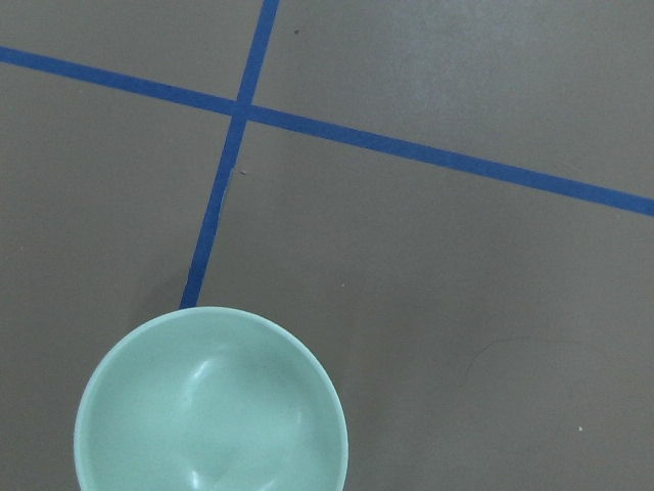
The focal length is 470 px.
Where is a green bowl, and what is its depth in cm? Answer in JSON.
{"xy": [209, 399], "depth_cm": 28.2}
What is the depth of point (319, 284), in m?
0.290
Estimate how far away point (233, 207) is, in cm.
29.5
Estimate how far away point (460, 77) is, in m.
0.293
